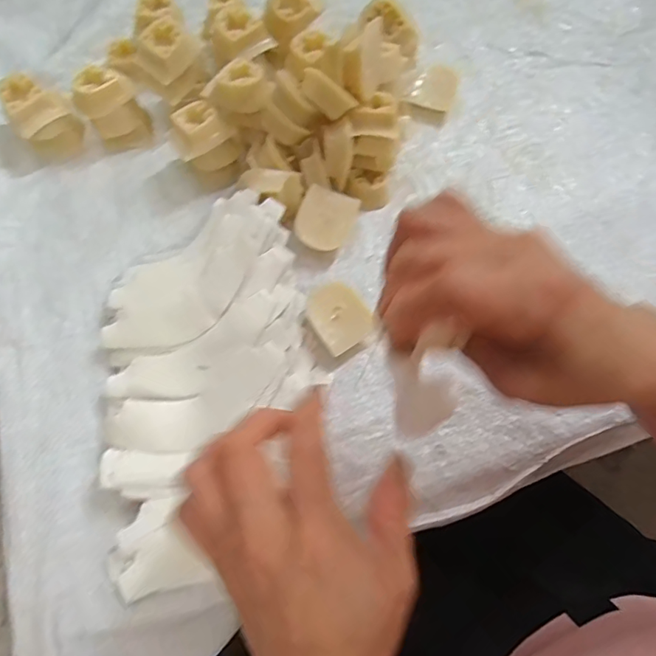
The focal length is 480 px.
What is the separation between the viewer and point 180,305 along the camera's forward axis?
12.10 inches

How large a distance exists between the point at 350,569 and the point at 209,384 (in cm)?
14.9

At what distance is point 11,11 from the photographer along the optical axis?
438 mm

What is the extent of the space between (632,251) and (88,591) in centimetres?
43.7

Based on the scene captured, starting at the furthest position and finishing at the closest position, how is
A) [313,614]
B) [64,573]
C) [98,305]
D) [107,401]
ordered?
[98,305] → [107,401] → [64,573] → [313,614]

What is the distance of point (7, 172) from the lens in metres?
0.36

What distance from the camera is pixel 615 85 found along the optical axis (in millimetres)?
446

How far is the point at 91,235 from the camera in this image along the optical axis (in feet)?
1.17

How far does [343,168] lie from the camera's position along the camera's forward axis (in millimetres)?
351

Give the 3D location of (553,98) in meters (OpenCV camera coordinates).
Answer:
(0.206, -0.209, 0.435)

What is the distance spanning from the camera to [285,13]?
0.39m

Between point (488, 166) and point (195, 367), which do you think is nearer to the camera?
point (195, 367)

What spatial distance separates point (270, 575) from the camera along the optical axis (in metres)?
0.19

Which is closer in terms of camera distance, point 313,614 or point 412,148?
point 313,614

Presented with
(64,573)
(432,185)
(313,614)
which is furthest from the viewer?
(432,185)

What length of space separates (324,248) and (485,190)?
0.484 feet

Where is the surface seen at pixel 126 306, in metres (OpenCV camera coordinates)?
(-0.134, -0.014, 0.317)

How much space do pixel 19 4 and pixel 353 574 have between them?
1.829 feet

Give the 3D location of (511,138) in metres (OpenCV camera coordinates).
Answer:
(0.159, -0.165, 0.415)

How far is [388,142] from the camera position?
34.8 centimetres

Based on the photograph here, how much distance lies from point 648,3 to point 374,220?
403 millimetres

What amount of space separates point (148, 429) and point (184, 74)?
0.27 meters
